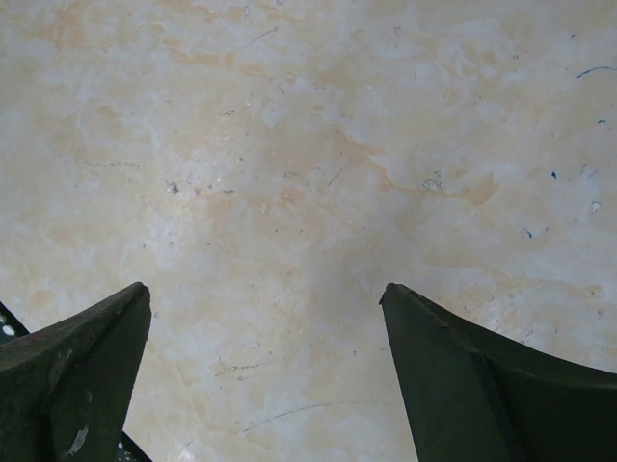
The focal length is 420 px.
Prompt: What distance separates the point at 248,261 from the camera, in inches? No need to be exact. Format: JSON
Response: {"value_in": 11}

Prompt: Does the point at 56,115 lie farther from the camera than the point at 307,291? Format: JSON
Response: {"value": true}

Prompt: What depth would a depth sensor at the camera report for the point at 399,429, in inches? No need to be exact. Format: JSON
Response: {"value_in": 10}

Prompt: Please tell me the depth of the point at 17,248 as seen from the camera. Use inches. No need to be exact. Format: JSON
Response: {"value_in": 12}

Prompt: Estimate, in the real 3D scene, the distance from the point at 307,291 to the point at 56,115. Use inches. No need to be exact. Format: JSON
Response: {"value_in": 9}

Prompt: Depth of the point at 373,269 from the viewer, in inches? No need to be exact. Format: JSON
Response: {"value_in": 10}

